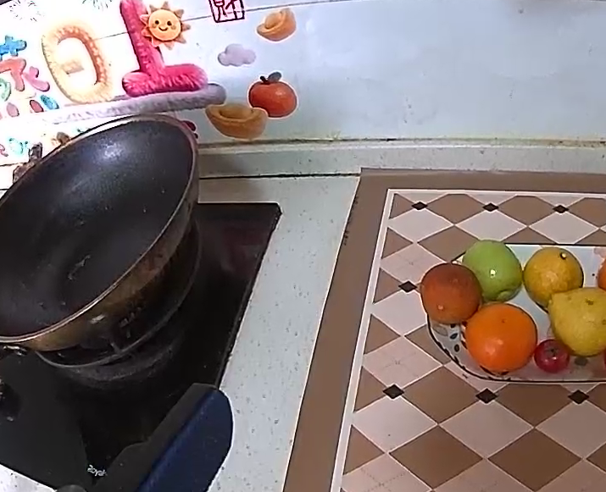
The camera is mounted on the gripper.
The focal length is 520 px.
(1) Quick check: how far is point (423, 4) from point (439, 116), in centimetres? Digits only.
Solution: 14.6
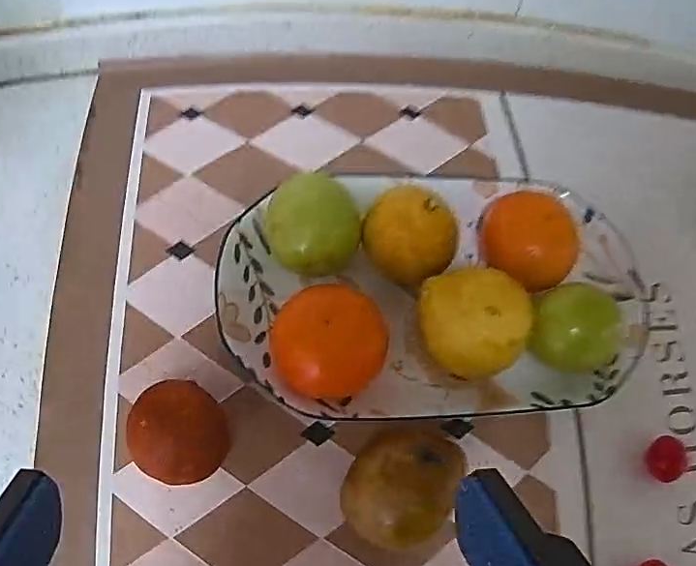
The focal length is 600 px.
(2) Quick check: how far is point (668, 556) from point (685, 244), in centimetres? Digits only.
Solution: 24.1
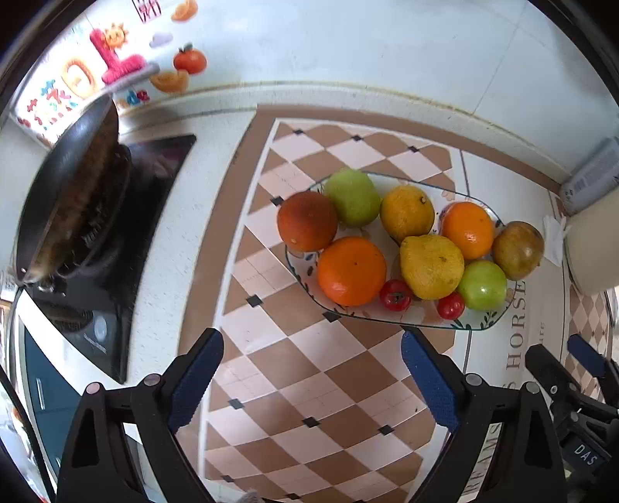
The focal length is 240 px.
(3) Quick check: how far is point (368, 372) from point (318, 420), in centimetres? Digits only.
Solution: 7.5
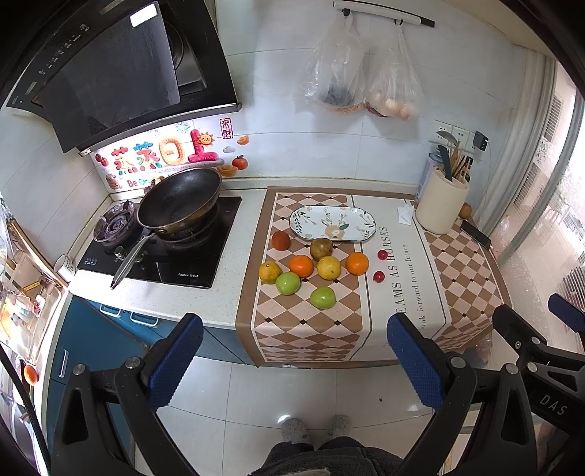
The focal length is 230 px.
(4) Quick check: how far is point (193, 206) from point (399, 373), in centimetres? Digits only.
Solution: 135.9
